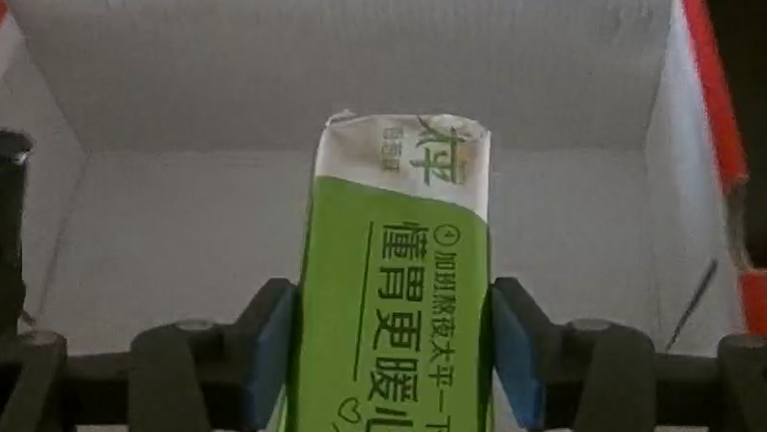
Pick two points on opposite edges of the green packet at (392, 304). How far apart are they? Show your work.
Real size ~ 3.4 cm
Edge pixels: (301, 303), (483, 305)
Size in pixels = sqrt((483 - 301)**2 + (305 - 303)**2) = 182 px
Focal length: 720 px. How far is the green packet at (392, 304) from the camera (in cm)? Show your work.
Distance = focal length * real size / size in pixels = 720 * 3.4 / 182 = 13.5 cm
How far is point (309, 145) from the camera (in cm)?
32.6
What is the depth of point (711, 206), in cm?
19.3
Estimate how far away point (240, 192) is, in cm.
31.9
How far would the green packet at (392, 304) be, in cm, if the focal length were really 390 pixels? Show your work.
Distance = focal length * real size / size in pixels = 390 * 3.4 / 182 = 7.3 cm
